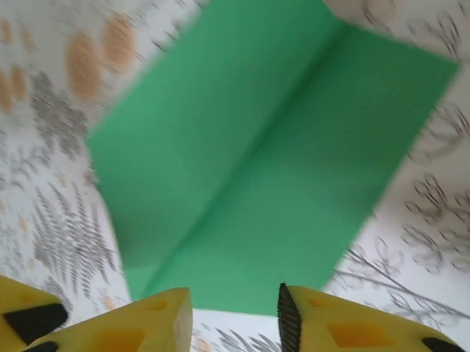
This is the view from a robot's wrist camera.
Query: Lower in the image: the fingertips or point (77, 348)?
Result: point (77, 348)
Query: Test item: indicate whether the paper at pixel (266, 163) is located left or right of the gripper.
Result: right
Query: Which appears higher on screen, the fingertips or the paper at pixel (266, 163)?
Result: the paper at pixel (266, 163)
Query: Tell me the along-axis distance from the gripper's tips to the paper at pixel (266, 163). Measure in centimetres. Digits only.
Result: 5.3
